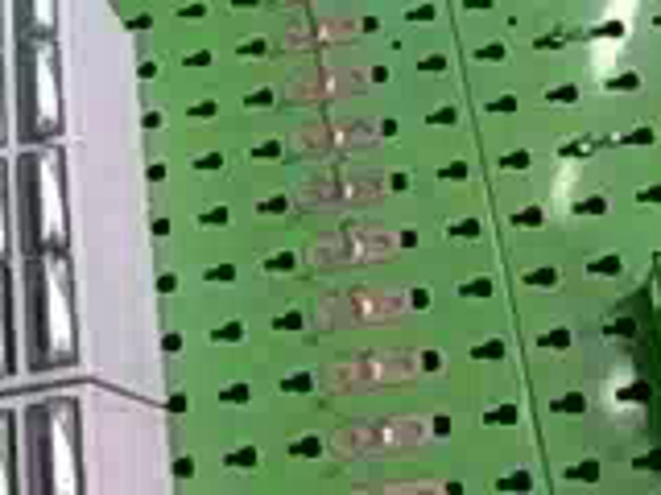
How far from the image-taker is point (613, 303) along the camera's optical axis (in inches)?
26.57

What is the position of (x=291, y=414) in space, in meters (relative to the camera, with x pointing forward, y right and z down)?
(0.685, -0.030, 0.129)

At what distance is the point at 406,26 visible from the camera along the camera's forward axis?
77.1cm

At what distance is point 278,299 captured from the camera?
714 millimetres

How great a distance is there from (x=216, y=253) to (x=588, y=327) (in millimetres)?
300

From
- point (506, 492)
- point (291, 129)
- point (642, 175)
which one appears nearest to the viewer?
point (506, 492)

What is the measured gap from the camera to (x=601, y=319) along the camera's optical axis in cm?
67.3

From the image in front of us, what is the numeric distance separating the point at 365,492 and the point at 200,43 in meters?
0.414

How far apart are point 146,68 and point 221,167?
12.2cm

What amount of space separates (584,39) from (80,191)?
0.427 meters

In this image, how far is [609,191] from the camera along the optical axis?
27.61 inches

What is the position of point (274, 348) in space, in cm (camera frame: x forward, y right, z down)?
(70.3, -4.3, 8.0)

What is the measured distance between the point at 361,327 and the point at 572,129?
23.4cm

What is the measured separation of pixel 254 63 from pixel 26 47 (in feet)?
0.679

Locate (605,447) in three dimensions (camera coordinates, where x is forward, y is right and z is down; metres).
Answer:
(0.644, 0.200, 0.146)

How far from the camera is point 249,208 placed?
2.434 ft

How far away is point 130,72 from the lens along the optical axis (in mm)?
772

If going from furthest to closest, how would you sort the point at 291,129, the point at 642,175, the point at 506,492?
the point at 291,129, the point at 642,175, the point at 506,492

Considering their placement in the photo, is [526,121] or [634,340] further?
[526,121]

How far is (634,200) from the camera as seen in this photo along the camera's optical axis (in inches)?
27.42

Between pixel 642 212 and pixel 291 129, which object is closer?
pixel 642 212

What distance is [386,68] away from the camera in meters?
0.762

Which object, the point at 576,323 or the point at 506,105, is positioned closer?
the point at 576,323
